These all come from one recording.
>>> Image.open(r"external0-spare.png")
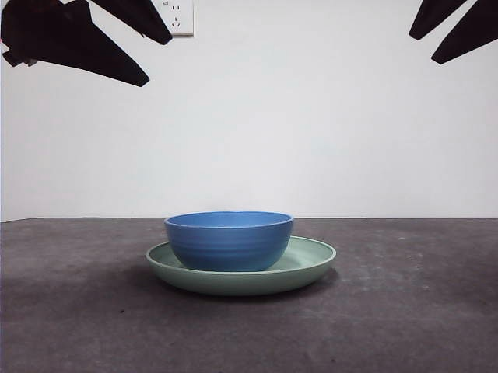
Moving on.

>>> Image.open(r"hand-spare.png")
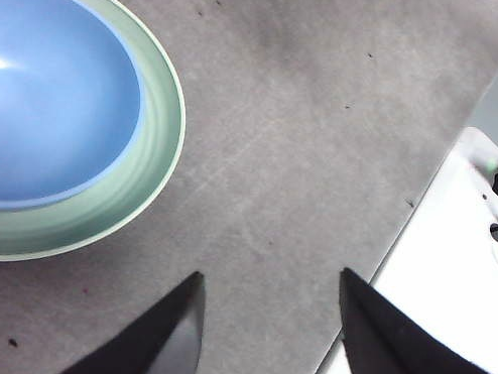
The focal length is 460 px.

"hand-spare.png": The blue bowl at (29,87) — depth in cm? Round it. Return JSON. {"value_cm": 30}
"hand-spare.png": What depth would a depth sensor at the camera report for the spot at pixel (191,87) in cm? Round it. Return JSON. {"value_cm": 36}
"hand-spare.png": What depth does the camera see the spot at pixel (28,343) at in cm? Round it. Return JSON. {"value_cm": 26}
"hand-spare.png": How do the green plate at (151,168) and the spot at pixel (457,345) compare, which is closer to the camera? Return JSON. {"value": "green plate at (151,168)"}
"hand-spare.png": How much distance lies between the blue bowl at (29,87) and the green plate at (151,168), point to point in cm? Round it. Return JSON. {"value_cm": 9}
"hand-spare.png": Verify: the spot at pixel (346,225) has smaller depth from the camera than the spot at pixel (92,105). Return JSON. {"value": false}
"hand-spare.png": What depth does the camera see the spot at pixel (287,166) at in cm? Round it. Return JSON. {"value_cm": 37}
